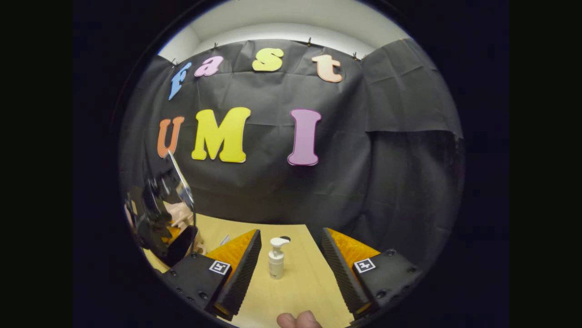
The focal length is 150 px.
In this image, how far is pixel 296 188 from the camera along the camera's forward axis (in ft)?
2.48

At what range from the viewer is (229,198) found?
28.03 inches

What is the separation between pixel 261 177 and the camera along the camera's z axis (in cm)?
70.4

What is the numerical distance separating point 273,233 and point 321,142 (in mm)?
596

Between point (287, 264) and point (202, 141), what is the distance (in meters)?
0.79

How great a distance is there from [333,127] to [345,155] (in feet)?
0.64

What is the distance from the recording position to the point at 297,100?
72.8 cm

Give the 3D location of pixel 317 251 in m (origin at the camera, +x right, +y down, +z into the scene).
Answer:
(0.109, 0.408, 0.507)

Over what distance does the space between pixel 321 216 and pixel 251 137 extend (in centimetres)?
63.7

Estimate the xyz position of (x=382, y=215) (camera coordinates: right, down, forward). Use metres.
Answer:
(0.554, 0.341, 0.708)

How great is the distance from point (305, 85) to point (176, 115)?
2.882 feet

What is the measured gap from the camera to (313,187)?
2.539 ft

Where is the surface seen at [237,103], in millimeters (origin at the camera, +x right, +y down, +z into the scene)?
(-310, -403, 694)

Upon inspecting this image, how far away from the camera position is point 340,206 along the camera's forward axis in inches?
32.02

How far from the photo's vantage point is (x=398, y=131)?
63.0 cm

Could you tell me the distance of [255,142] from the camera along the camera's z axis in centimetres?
69.5

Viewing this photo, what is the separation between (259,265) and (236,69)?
1.21 meters

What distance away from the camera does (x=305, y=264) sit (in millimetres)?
414
